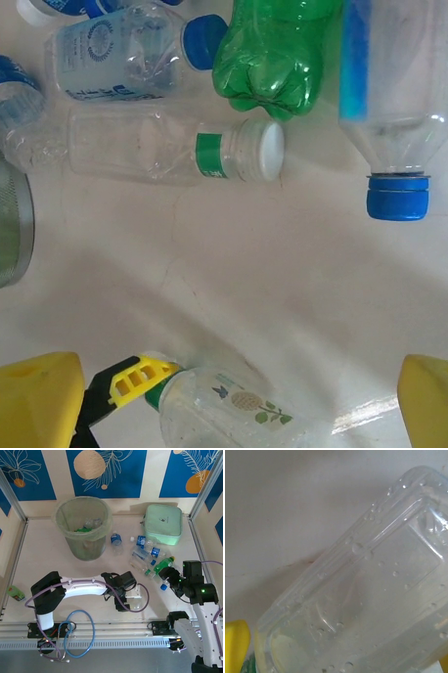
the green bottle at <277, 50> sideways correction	right by 0.018 metres
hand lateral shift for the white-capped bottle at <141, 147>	left by 0.069 metres
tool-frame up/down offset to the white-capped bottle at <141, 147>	up by 0.007 metres
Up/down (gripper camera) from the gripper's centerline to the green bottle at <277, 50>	up
